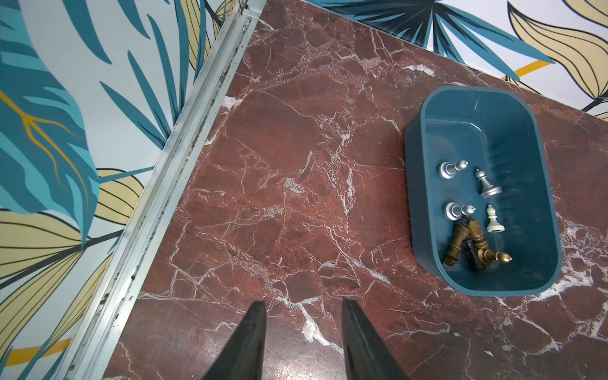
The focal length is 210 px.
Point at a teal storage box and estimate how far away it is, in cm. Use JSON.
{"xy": [476, 124], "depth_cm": 33.9}
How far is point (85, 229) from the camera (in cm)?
26.1
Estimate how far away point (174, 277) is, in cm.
27.5
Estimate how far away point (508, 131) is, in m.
0.311
